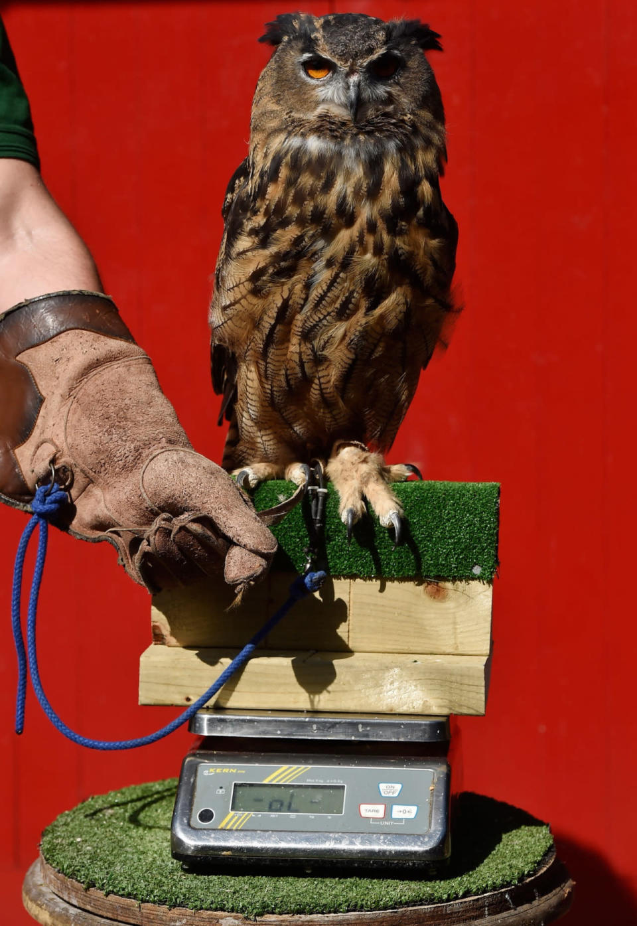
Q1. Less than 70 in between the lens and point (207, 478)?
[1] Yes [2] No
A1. 1

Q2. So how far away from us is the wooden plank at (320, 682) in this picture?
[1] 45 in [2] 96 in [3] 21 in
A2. 1

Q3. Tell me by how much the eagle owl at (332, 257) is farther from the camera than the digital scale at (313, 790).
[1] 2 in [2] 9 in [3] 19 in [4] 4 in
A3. 2

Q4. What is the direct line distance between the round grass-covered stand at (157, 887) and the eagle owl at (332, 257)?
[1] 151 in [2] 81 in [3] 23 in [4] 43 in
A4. 3

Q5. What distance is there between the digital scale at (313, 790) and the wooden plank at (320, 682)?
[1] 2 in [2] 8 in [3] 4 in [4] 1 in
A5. 3

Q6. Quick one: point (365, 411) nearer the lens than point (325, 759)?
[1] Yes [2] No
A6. 2

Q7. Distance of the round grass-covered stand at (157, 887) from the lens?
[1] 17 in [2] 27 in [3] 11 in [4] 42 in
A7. 4

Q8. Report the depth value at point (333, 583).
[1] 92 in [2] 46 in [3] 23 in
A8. 2

